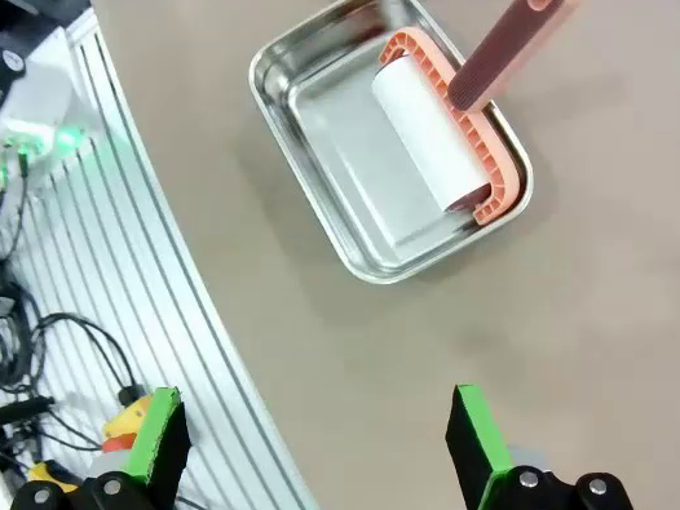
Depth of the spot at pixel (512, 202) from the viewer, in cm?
approximately 26.5 centimeters
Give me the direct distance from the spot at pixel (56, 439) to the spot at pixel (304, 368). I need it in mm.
approximately 486 millimeters
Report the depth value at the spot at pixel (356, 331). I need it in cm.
approximately 32.9 centimeters
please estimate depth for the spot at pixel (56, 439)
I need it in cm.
approximately 56.1 centimeters
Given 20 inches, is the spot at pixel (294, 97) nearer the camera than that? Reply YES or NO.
YES
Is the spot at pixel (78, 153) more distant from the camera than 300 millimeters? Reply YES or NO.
YES
